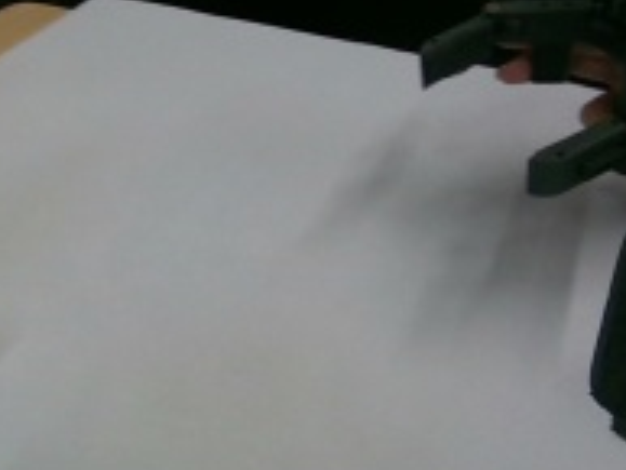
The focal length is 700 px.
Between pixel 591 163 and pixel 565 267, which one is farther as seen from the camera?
pixel 565 267

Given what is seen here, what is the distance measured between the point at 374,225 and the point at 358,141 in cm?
8.8

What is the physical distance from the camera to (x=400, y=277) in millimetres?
378

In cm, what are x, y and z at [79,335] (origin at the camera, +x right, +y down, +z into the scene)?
(-11.0, 4.8, 32.0)

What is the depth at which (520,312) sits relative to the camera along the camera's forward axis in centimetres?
36.5

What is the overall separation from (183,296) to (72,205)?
10.1cm

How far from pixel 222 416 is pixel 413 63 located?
36.2 centimetres

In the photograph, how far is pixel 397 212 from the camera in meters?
0.420

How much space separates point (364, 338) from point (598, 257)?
0.144m

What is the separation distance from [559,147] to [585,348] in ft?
0.326

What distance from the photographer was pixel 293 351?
33.0 centimetres

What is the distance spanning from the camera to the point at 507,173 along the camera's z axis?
1.509ft

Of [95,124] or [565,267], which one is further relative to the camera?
[95,124]

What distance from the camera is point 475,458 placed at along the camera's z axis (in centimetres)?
29.8

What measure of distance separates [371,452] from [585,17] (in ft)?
0.748

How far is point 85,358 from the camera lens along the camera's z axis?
12.22 inches

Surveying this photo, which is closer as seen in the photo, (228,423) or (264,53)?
(228,423)

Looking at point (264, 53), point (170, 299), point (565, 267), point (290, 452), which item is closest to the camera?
point (290, 452)

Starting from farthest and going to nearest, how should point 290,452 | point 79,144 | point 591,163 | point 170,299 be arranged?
1. point 79,144
2. point 170,299
3. point 591,163
4. point 290,452

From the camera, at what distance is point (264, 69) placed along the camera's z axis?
1.796 ft

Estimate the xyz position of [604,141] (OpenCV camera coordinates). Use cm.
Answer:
(11.7, -3.9, 31.4)

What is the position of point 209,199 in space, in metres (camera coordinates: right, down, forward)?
(-0.062, -0.021, 0.412)

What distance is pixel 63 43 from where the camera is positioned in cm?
55.8
